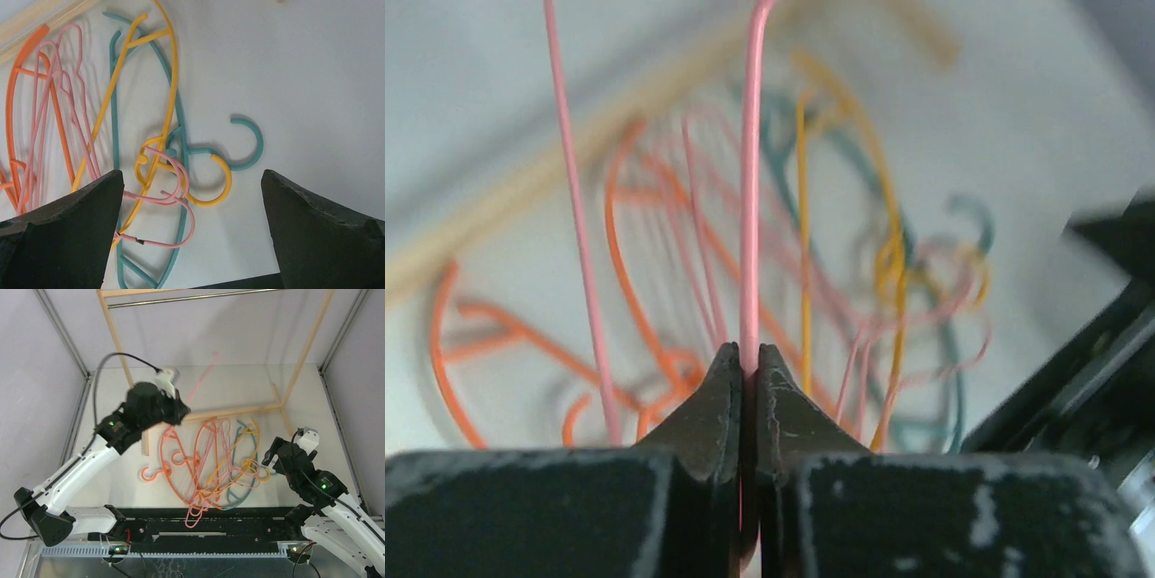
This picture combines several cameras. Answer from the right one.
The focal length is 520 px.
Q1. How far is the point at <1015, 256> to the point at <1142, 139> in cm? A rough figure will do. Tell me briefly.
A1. Approximately 23 cm.

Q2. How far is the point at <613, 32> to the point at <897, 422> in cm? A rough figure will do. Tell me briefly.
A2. Approximately 42 cm.

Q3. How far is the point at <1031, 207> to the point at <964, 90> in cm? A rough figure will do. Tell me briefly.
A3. Approximately 14 cm.

